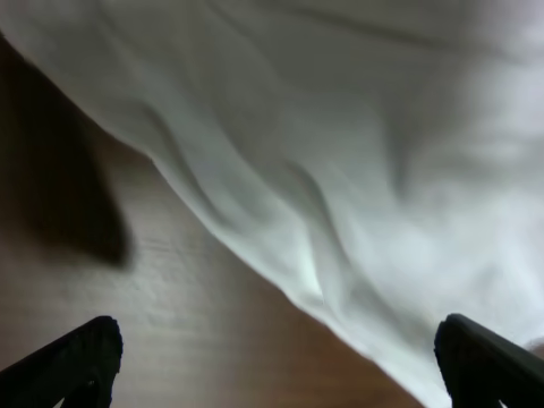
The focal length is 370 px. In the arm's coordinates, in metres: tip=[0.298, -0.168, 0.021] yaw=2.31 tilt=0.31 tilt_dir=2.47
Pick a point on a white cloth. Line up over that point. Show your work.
White cloth: pixel (392, 141)
Going straight down, the gripper lands at: (251, 272)
Offset right in the picture ≈ 0.045 m
Offset up in the picture ≈ 0.042 m
Picture right, in the arm's axes = (cos(yaw), sin(yaw)) = (cos(2.31), sin(2.31)) = (-0.674, 0.739)
Picture up, in the arm's axes = (-sin(yaw), cos(yaw)) = (-0.739, -0.674)
Move = offset right * picture right + offset up * picture up = 0.045 * (-0.674, 0.739) + 0.042 * (-0.739, -0.674) = (-0.061, 0.005) m
Target = tip + move = (0.298, -0.168) + (-0.061, 0.005) = (0.237, -0.163) m
Length of the move = sqrt((-0.061)^2 + 0.005^2) = 0.061 m
Lined up to begin with (within 0.02 m)? 0.061 >= 0.02, so no
